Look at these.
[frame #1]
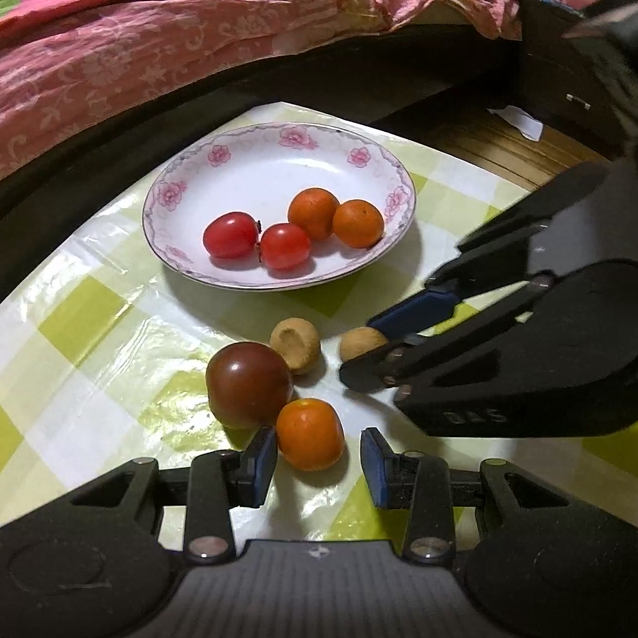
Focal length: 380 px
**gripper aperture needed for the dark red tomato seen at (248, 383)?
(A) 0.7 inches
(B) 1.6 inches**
(B)

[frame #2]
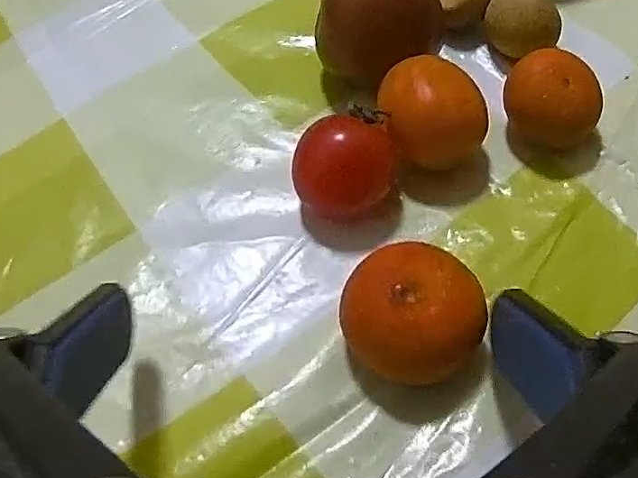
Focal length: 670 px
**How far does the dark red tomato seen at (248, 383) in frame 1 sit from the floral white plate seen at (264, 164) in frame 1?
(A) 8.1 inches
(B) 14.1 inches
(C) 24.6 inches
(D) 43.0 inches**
(A)

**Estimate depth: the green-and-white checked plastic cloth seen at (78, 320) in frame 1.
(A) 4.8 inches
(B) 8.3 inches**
(B)

